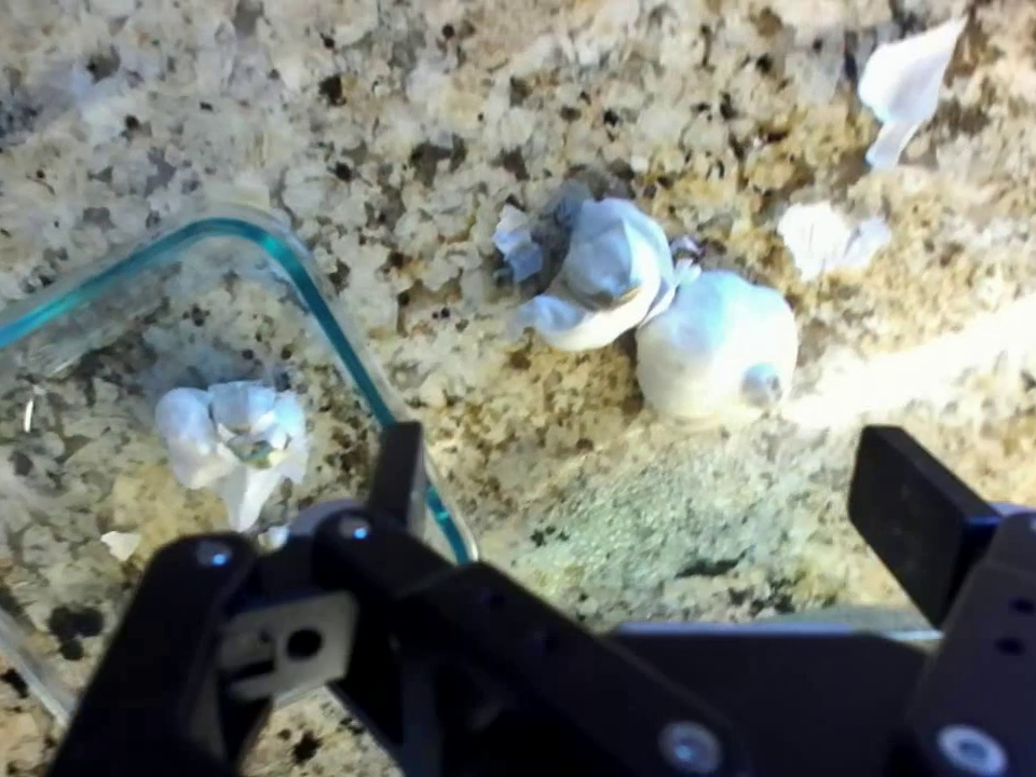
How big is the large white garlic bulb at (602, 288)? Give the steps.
Actual span: about 5.6 cm
Edges: (565, 350), (646, 215)
Span in the image = sqrt((646 - 565)^2 + (350 - 215)^2) = 157 px
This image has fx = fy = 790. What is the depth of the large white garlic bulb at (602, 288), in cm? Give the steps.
Distance = focal length * actual span / span in the image = 790 * 5.6 / 157 = 28.2 cm
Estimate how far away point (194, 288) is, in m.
0.301
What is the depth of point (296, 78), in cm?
28.3
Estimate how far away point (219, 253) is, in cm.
29.7
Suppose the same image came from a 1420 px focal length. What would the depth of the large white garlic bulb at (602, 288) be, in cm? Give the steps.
Distance = focal length * actual span / span in the image = 1420 * 5.6 / 157 = 50.6 cm
